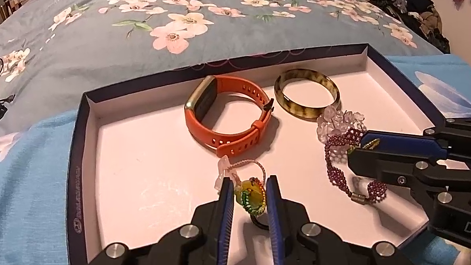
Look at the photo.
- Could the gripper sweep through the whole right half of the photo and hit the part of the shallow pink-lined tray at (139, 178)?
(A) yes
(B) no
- B
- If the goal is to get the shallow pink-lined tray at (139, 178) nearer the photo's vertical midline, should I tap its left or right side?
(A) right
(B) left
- B
